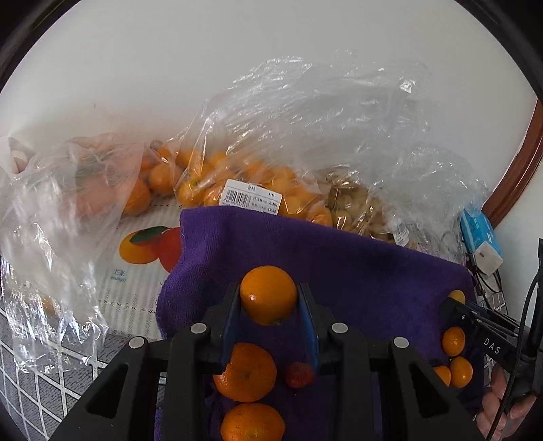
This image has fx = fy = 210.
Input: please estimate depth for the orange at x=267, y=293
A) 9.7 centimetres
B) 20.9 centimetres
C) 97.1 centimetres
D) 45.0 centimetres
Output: A
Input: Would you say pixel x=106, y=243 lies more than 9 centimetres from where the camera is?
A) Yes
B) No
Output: A
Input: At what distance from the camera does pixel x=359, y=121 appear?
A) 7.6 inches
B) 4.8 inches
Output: A
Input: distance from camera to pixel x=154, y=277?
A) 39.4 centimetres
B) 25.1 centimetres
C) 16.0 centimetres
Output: C
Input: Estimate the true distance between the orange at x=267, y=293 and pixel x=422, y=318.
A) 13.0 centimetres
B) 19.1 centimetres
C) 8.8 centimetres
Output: B
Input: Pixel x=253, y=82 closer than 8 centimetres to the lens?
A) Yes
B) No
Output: B
